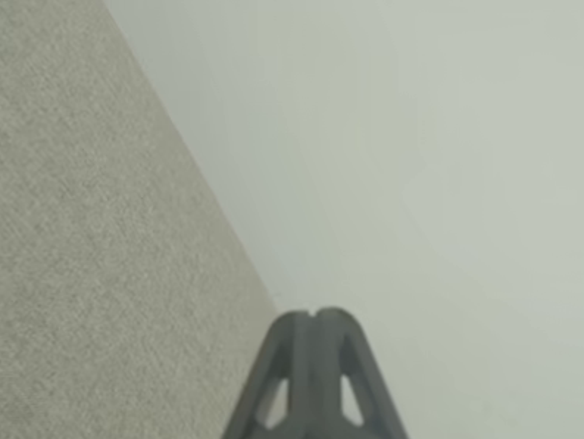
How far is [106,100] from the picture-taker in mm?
347

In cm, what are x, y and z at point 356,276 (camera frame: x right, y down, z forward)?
(6.1, 5.3, 68.0)

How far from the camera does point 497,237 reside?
2.121 feet

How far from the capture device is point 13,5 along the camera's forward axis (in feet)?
1.00

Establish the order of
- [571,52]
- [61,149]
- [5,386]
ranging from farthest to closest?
[571,52] → [61,149] → [5,386]

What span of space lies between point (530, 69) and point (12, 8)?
410 mm

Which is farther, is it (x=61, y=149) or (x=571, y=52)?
(x=571, y=52)

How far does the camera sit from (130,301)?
11.79 inches

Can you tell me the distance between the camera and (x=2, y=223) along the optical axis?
0.24 m

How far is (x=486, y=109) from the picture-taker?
0.59 metres

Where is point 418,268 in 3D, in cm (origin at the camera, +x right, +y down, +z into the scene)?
(11.8, 4.6, 67.0)

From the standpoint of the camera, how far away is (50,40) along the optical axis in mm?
319

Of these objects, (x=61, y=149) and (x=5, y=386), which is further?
(x=61, y=149)

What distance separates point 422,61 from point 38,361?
1.413ft

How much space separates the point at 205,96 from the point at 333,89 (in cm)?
10.7

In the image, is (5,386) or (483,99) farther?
(483,99)

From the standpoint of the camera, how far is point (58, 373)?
24.2 centimetres

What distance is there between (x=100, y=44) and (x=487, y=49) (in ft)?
1.08

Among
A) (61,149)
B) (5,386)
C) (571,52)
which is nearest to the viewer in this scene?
(5,386)

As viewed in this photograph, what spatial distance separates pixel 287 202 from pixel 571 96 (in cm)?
25.5

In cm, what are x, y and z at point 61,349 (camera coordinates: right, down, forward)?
(-7.8, 4.4, 24.9)

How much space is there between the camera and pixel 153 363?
11.77 inches

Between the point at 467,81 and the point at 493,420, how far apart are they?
36.7 cm
